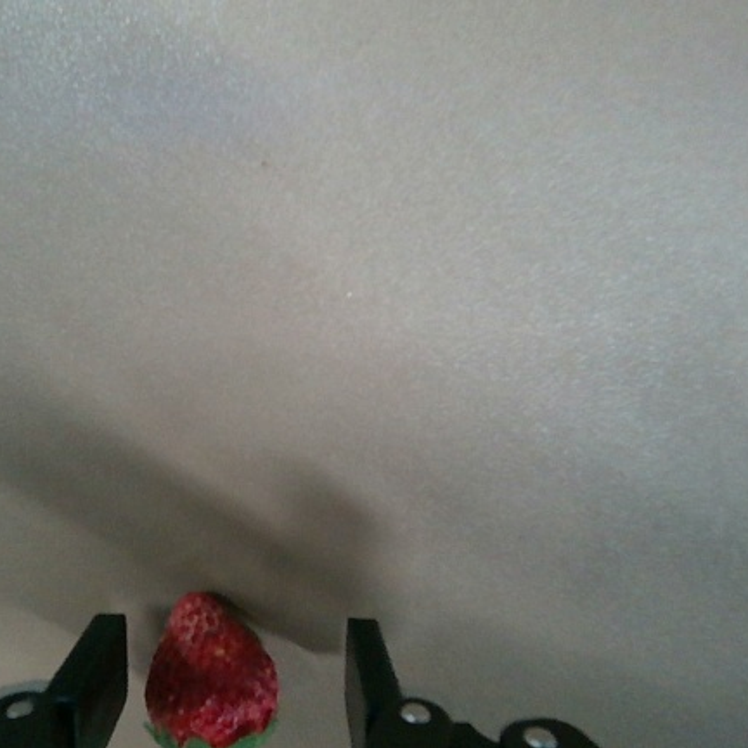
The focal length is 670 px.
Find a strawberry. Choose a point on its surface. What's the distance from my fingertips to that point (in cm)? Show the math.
Where the fingertips would meet: at (235, 676), depth ~ 16.4 cm
Strawberry: at (212, 688), depth ~ 14.8 cm
Ahead = object depth - fingertip depth = 14.8 - 16.4 = -1.6 cm
Right of the fingertips ~ -0.4 cm
Down from the fingertips ~ -0.4 cm
Straight-line distance = sqrt(ahead**2 + right**2 + down**2) = sqrt((-1.6)**2 + (-0.4)**2 + (-0.4)**2) = 1.7 cm
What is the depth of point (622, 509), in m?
0.150
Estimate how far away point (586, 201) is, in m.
0.133
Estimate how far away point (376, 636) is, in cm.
14.8
